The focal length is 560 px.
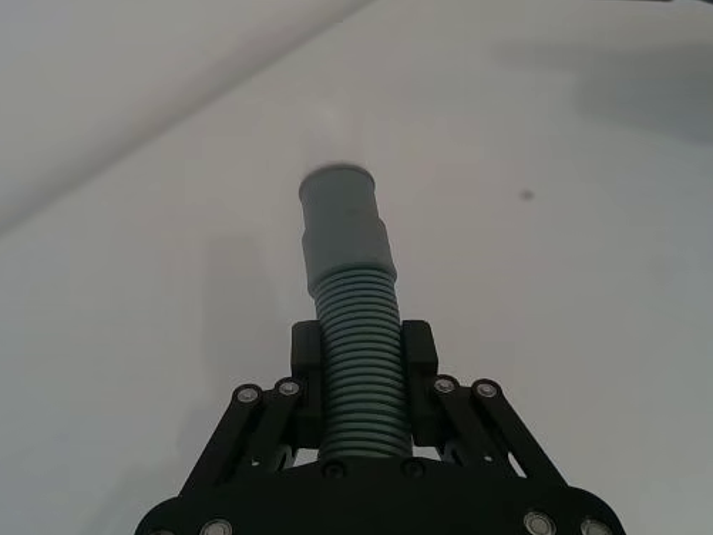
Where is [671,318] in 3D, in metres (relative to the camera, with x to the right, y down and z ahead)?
(0.138, 0.022, 0.247)

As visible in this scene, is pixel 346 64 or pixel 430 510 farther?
pixel 346 64

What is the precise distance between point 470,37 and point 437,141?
0.113 metres

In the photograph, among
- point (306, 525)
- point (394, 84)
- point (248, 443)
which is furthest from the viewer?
point (394, 84)

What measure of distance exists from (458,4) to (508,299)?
0.827 ft

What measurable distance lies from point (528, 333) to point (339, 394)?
0.112 metres

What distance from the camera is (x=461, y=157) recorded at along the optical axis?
296 mm

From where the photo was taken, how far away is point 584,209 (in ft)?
0.929

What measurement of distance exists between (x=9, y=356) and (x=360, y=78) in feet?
0.767

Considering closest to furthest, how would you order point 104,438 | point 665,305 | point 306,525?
1. point 306,525
2. point 104,438
3. point 665,305

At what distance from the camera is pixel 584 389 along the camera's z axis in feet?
0.718

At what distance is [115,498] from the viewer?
18.1 centimetres

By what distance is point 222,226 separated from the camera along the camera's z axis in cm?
25.1

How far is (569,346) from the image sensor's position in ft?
0.756

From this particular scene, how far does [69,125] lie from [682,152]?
13.01 inches

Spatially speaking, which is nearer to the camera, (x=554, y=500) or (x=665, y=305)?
(x=554, y=500)

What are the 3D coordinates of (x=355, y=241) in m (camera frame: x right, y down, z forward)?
(-0.001, -0.008, 0.173)

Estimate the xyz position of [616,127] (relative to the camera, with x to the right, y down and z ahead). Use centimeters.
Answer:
(15.2, -8.2, 33.0)

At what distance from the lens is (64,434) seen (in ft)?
0.621

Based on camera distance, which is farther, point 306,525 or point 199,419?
point 199,419

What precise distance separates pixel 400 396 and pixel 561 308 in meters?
0.120

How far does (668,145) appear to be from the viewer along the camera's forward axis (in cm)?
32.5

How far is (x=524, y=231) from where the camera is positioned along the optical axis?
26.9cm
